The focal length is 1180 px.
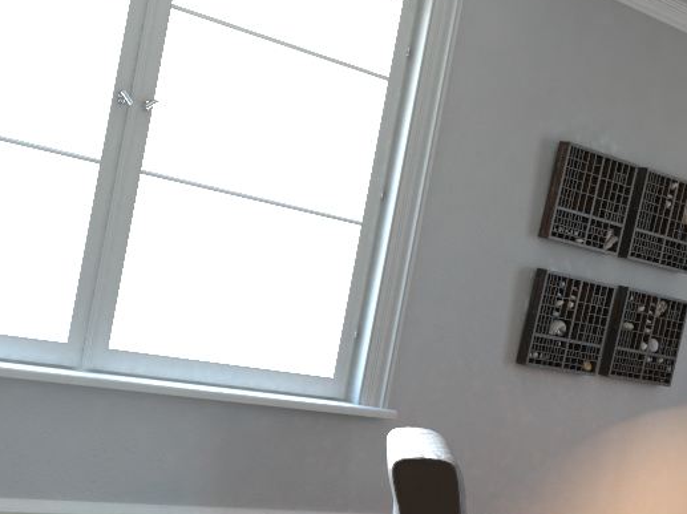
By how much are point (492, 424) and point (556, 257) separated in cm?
78

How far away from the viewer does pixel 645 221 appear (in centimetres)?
540

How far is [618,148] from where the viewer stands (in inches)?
210

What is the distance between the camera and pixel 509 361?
502 centimetres

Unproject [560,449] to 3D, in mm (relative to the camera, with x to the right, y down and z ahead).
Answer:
(958, 856, 5272)

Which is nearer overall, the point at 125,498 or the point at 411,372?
the point at 125,498

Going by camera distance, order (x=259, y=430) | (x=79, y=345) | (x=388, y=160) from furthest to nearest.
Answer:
(x=388, y=160) → (x=259, y=430) → (x=79, y=345)

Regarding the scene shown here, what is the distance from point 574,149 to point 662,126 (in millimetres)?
679

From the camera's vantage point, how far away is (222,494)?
164 inches

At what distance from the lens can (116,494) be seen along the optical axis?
3.88 metres

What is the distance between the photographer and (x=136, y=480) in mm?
3926

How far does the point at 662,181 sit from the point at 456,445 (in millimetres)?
1589

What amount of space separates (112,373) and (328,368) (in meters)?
1.04

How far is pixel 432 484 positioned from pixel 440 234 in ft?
5.63

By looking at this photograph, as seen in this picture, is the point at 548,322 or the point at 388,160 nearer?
the point at 388,160

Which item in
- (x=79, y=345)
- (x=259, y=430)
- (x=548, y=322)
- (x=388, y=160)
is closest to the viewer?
(x=79, y=345)

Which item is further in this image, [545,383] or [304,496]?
[545,383]

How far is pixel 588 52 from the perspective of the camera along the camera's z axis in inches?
202

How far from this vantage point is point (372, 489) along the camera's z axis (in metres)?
4.60

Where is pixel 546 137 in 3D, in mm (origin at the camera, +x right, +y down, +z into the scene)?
(851, -501, 5029)

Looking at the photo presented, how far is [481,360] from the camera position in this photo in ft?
16.1

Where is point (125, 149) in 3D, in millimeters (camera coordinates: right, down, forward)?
(-712, -351, 3824)

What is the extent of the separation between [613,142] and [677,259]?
0.69 meters
